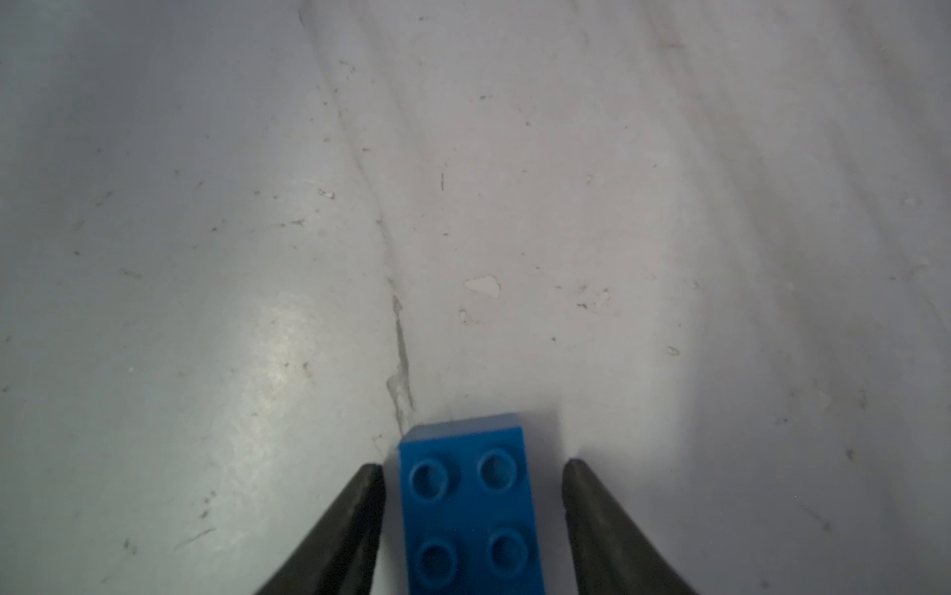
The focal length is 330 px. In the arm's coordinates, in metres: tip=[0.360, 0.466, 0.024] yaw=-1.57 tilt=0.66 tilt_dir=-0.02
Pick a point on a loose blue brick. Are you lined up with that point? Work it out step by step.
Loose blue brick: pixel (470, 509)
Where the gripper would land if it went straight down: (471, 481)
Offset right in the picture ≈ -0.001 m
Offset up in the picture ≈ -0.003 m
Picture right, in the arm's axes = (cos(yaw), sin(yaw)) = (cos(-1.57), sin(-1.57)) = (0.001, -1.000)
Picture up, in the arm's axes = (-sin(yaw), cos(yaw)) = (1.000, 0.001)
Move = offset right · picture right + offset up · picture up = -0.001 · (0.001, -1.000) + (-0.003) · (1.000, 0.001) = (-0.003, 0.001) m
New position = tip + move = (0.360, 0.466) + (-0.003, 0.001) = (0.357, 0.467) m
Length of the move = √((-0.003)² + 0.001²) = 0.003 m
Lined up (within 0.02 m)? 0.003 < 0.02, so yes
